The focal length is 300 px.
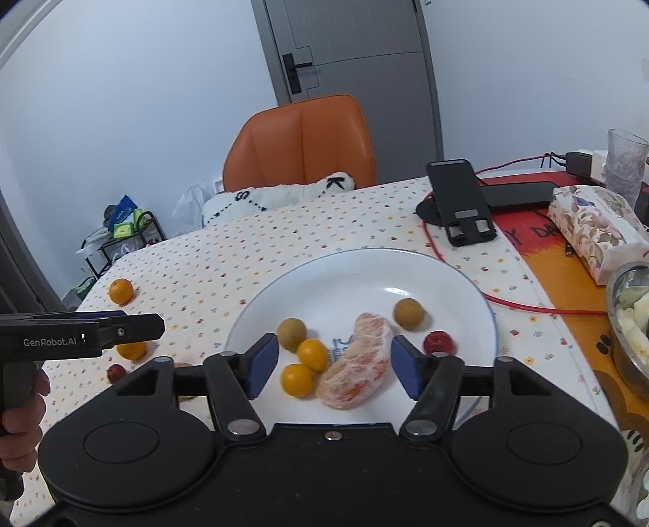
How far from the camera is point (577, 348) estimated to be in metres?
0.180

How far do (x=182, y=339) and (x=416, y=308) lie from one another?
0.818ft

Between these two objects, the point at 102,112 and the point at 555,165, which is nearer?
the point at 555,165

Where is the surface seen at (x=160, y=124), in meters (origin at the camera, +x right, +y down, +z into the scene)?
(-1.024, -0.852, 1.434)

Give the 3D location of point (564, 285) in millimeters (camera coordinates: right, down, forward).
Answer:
(237, 18, 245)

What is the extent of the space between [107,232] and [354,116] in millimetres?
1806

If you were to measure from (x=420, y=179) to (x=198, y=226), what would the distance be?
1409 millimetres

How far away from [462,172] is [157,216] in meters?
1.959

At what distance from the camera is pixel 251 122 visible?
816 millimetres

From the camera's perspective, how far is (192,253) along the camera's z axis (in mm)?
474

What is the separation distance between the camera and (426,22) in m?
1.173

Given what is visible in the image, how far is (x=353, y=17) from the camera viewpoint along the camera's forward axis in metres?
1.189

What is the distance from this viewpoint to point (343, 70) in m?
1.370

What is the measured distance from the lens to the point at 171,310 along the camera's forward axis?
353mm

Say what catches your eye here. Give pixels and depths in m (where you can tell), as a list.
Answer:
- peeled grapefruit segment (354, 365): 0.208 m
- black phone stand (460, 203): 0.342 m
- red cable (527, 308)
- floral tissue pack (596, 227)
- white plate (357, 275): 0.290 m
- small red fruit (438, 342): 0.206 m

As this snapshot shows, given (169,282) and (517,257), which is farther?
(169,282)

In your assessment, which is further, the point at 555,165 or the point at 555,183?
the point at 555,165

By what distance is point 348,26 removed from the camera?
122.0 cm
